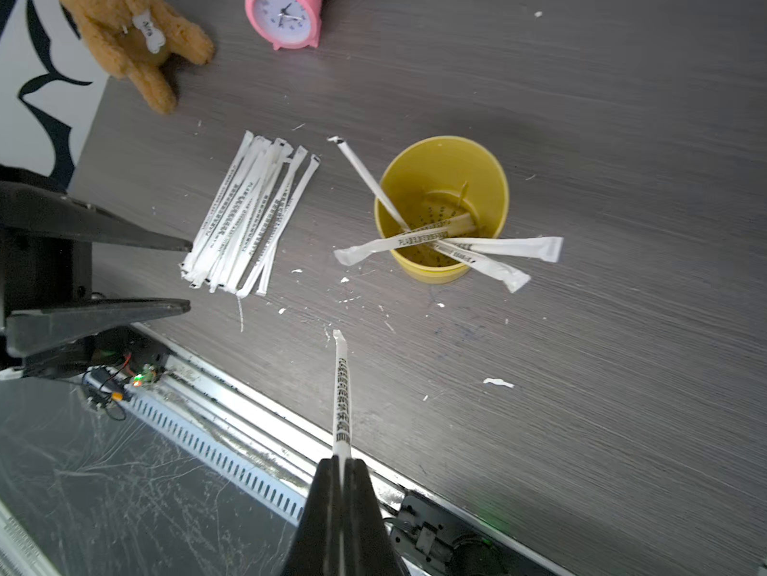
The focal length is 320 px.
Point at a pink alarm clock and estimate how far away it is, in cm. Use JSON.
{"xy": [286, 20], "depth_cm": 47.2}
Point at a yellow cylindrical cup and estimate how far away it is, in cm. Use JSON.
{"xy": [443, 178], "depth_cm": 34.4}
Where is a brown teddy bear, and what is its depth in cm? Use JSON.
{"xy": [133, 32], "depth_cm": 47.0}
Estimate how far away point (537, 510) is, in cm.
38.0
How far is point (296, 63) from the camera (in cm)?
51.7
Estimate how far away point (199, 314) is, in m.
0.52
